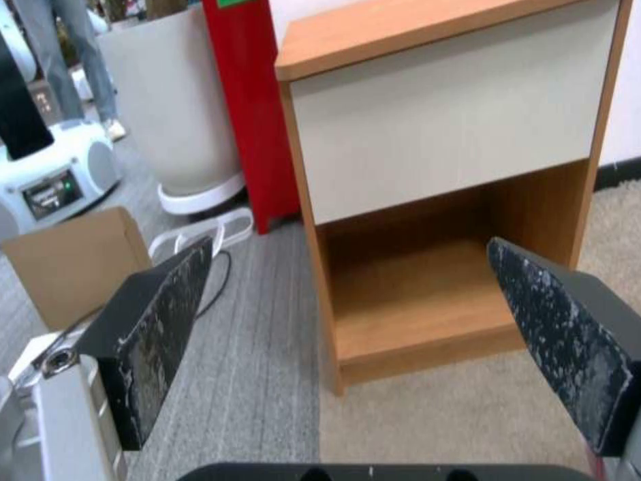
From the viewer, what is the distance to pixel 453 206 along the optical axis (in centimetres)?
79.3

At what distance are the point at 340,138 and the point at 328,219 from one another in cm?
8.6

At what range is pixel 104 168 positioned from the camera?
1.42m

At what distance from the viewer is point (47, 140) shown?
4.367ft

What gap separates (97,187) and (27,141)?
0.28 metres

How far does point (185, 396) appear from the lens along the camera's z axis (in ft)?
2.17

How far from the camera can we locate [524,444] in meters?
0.49

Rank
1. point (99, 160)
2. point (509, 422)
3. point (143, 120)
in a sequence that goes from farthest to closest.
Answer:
point (99, 160)
point (143, 120)
point (509, 422)

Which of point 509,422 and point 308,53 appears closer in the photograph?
point 308,53

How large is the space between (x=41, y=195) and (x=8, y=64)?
373mm

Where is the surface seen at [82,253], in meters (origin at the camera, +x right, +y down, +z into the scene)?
(-0.584, 0.023, 0.804)

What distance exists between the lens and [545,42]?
1.182ft

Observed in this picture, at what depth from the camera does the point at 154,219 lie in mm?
1246

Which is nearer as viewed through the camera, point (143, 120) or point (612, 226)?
point (612, 226)

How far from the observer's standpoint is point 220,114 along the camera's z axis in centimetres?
100.9

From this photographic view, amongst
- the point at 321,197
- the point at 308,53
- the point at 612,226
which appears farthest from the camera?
the point at 612,226

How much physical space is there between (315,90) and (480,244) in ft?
1.58

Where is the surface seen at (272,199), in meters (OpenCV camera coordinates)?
(-0.147, -0.092, 1.003)

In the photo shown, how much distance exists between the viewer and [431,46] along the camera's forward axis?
1.171 feet

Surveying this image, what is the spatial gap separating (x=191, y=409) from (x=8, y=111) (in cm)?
124.6

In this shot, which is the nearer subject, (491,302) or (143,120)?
(491,302)

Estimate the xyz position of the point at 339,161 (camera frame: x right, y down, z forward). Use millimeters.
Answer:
(23, -73, 409)

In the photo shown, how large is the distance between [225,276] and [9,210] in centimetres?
85.9
